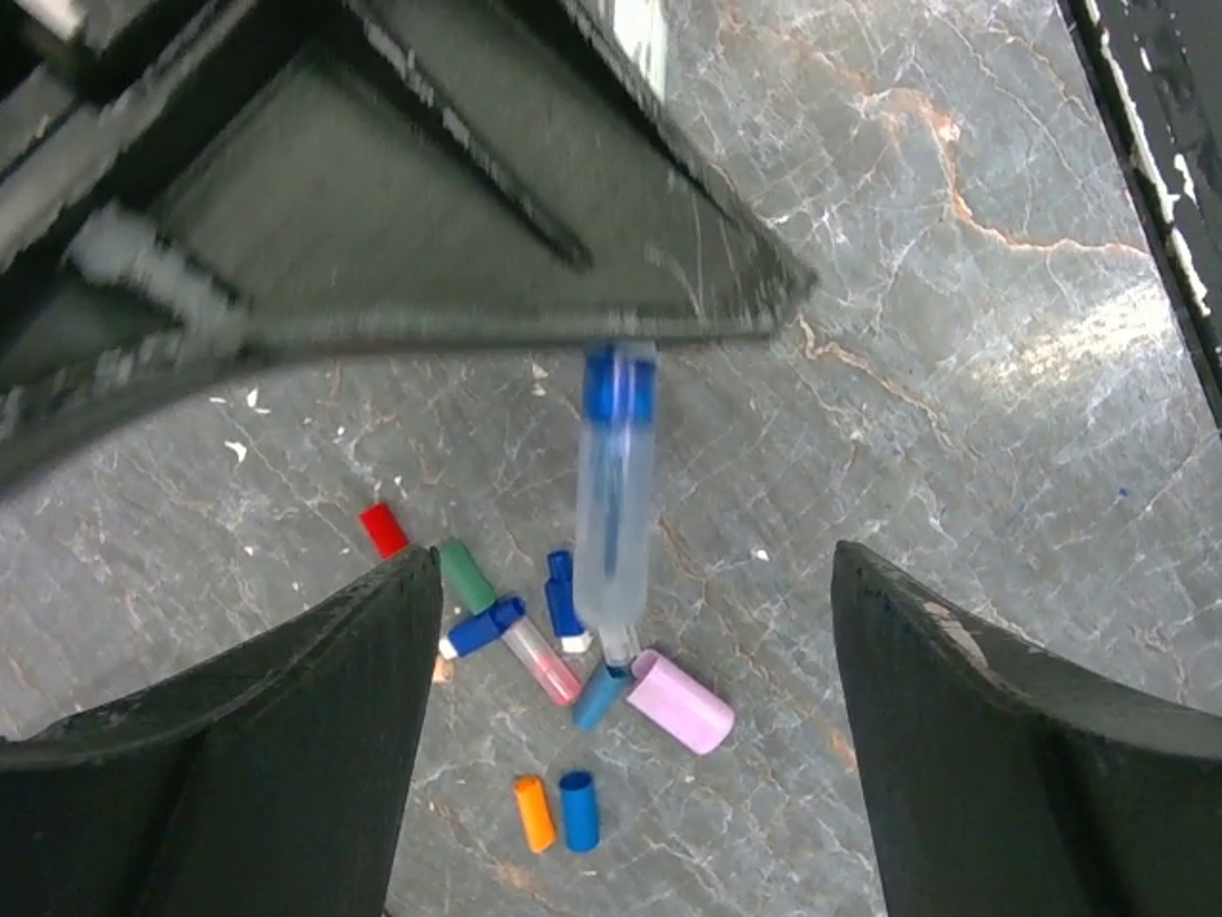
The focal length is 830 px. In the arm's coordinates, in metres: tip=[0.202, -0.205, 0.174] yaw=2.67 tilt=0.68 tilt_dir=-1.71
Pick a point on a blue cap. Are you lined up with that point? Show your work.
Blue cap: pixel (579, 797)
Where the gripper would land if lowered vertically: (633, 564)
Error right in the picture ≈ -0.065 m
Error up in the picture ≈ -0.170 m
Picture right, in the arm's axes = (cos(yaw), sin(yaw)) = (cos(2.67), sin(2.67)) = (-0.891, 0.454)
Picture up, in the arm's axes = (-sin(yaw), cos(yaw)) = (-0.454, -0.891)
Move = error right · picture right + error up · picture up = -0.065 · (-0.891, 0.454) + (-0.170) · (-0.454, -0.891) = (0.135, 0.122) m
Target = tip + move = (0.202, -0.205) + (0.135, 0.122) = (0.337, -0.083) m
Distance to move = √(0.135² + 0.122²) = 0.182 m
Lined up (within 0.02 m)? 0.182 ≥ 0.02, so no
